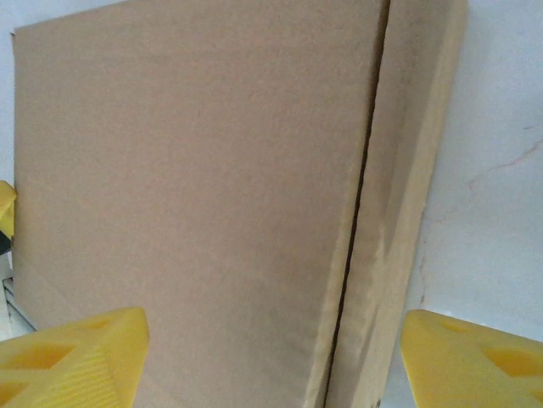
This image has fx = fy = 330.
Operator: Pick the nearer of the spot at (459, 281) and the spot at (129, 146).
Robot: That would be the spot at (459, 281).
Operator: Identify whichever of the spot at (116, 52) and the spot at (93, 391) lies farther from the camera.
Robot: The spot at (116, 52) is deeper.
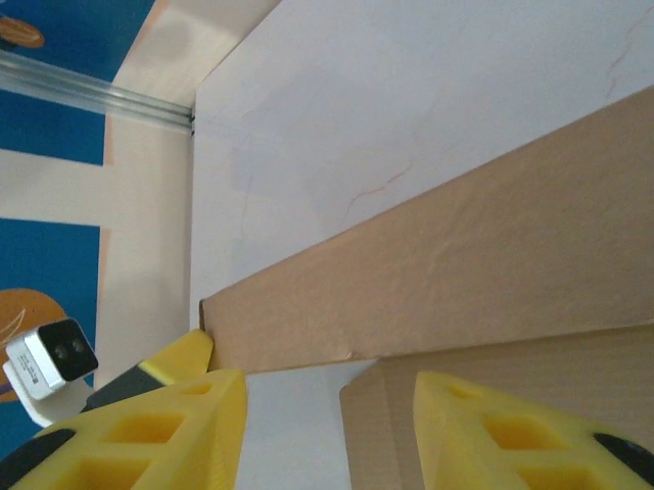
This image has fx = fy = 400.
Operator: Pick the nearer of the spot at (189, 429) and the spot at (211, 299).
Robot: That would be the spot at (189, 429).
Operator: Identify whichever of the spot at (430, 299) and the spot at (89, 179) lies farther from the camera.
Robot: The spot at (89, 179) is deeper.
